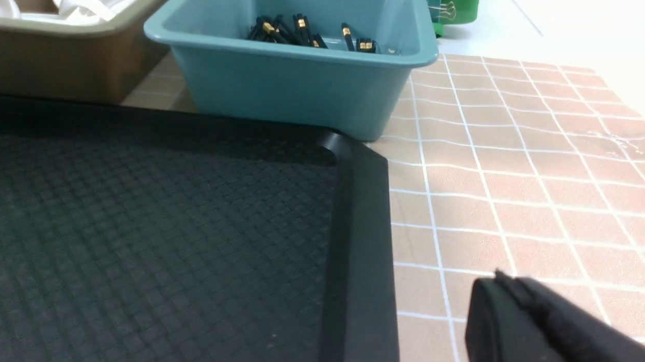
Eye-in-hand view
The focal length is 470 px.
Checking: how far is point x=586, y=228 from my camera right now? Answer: about 373 mm
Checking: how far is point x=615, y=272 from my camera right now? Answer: about 335 mm
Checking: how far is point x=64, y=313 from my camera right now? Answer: about 263 mm
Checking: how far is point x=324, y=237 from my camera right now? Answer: about 330 mm
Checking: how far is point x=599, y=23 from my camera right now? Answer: about 859 mm
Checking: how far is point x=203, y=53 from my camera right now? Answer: about 376 mm
